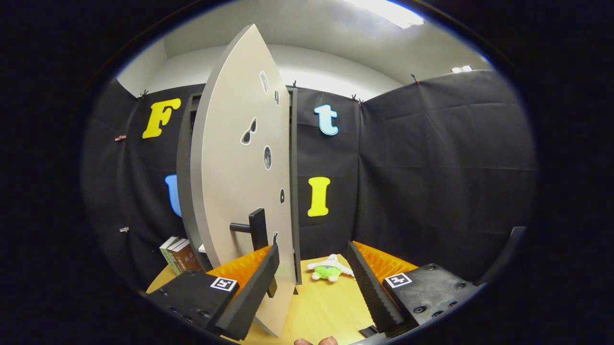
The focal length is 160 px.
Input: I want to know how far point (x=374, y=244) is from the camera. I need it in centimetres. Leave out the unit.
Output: 111.3
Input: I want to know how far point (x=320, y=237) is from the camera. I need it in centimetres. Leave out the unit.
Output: 120.8
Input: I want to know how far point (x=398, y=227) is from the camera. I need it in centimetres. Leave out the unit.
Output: 90.6
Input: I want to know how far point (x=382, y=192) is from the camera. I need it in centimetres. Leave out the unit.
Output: 108.7
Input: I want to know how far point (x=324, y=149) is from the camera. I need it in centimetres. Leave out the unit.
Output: 118.4
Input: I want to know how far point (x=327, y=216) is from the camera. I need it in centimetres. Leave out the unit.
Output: 122.2
